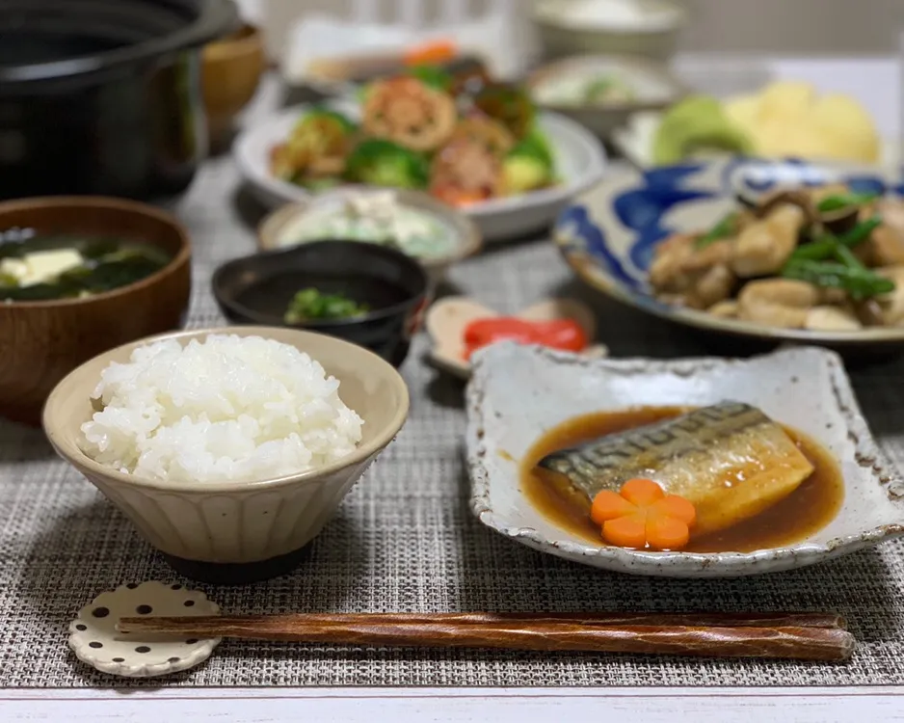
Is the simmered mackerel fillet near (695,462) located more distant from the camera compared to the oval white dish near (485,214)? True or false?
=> false
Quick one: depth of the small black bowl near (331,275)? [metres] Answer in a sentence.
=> The z-distance from the camera to the small black bowl near (331,275) is 0.681 metres.
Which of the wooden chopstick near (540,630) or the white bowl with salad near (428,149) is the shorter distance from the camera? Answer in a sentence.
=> Between the wooden chopstick near (540,630) and the white bowl with salad near (428,149), the one that comes first in depth is the wooden chopstick.
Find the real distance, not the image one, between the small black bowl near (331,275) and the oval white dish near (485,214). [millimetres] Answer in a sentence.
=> Between the small black bowl near (331,275) and the oval white dish near (485,214), the distance is 136 millimetres.
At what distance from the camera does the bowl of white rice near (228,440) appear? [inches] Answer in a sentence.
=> Seen from the camera, the bowl of white rice near (228,440) lies at a depth of 20.3 inches.
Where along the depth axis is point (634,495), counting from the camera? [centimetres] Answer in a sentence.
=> In this image, the depth of point (634,495) is roughly 55.2 centimetres.
